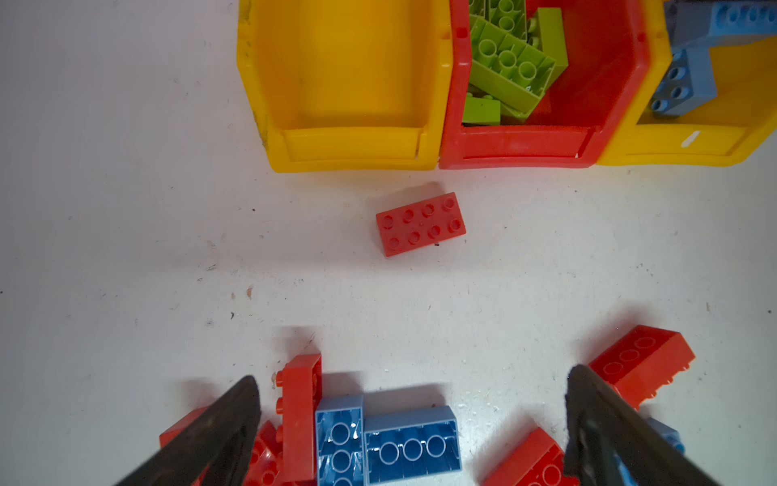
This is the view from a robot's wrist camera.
Operator: If the camera wanted to lean toward the red container seen at [567, 130], which way would it lean, right or left?
Robot: right
Operator: Which of the red lego seen at [417, 225] or the blue lego seen at [411, 441] has the larger y coordinate if y increases upward in the image?
Robot: the red lego
